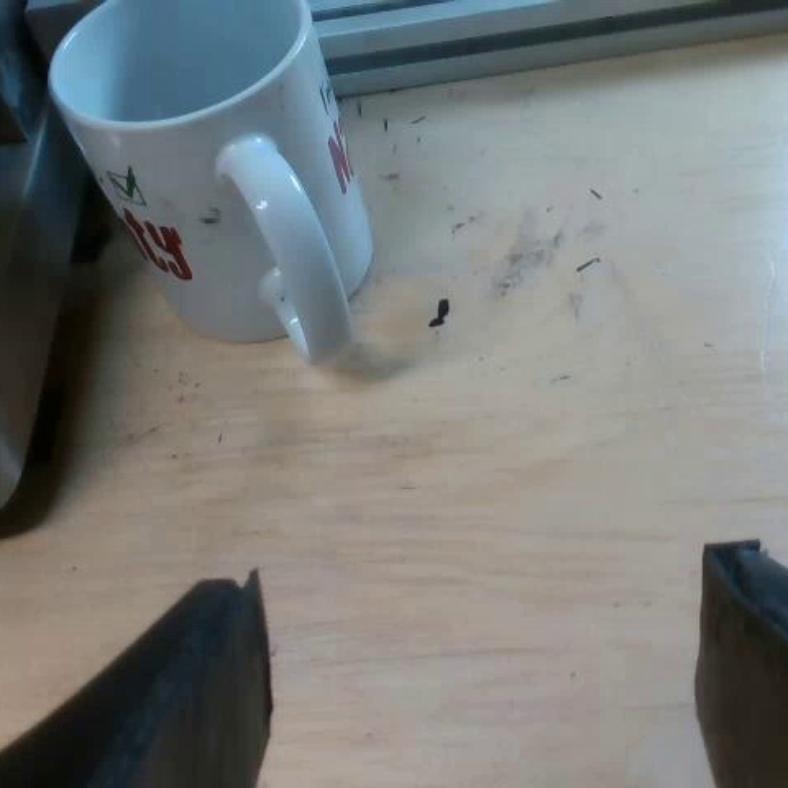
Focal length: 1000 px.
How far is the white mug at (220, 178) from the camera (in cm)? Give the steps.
Real span ≈ 7.7 cm
Edge pixels: (114, 210), (345, 142)
Span in the image = √((345 - 114)² + (210 - 142)²) = 241 px
Depth = focal length × real span / span in the image = 1000 × 7.7 / 241 = 32.0 cm
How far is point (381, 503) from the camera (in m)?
0.313
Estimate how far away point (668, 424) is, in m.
0.316
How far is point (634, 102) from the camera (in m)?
0.413
